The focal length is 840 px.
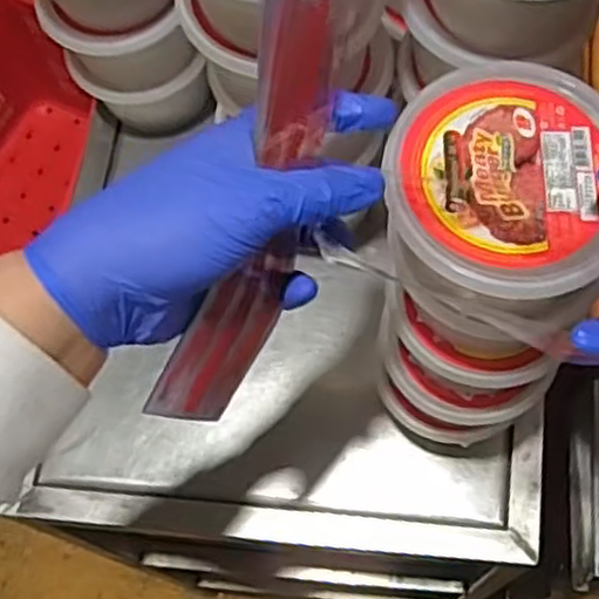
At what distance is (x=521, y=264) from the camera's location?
362mm

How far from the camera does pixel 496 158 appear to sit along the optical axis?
384 mm

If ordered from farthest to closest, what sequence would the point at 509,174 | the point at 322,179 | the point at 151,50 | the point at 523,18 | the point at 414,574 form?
the point at 414,574 > the point at 151,50 > the point at 523,18 > the point at 509,174 > the point at 322,179

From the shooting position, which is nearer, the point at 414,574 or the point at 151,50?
the point at 151,50

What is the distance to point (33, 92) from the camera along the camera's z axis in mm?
1439

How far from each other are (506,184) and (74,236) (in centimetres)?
18.7

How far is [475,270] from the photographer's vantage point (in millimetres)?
365

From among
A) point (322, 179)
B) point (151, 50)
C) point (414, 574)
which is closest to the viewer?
point (322, 179)

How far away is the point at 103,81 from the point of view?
2.316 feet

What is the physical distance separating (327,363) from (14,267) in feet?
1.277

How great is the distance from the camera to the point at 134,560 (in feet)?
3.090

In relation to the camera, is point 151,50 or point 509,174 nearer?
point 509,174

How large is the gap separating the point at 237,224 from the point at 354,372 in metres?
0.371

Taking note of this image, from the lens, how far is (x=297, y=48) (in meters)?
0.364

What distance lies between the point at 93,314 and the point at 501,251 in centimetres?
17.2

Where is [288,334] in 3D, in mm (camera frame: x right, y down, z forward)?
(-6, 29, 685)

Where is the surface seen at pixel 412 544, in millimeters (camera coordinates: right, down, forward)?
(88, 189, 631)

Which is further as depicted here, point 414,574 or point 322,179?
point 414,574

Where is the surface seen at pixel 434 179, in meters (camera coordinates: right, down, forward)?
(0.062, -0.054, 0.381)

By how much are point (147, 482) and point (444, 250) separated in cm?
37.1

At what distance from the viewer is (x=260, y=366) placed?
68.2 cm

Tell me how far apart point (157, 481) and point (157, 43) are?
33.3 centimetres

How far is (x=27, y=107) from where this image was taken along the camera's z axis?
4.716 feet
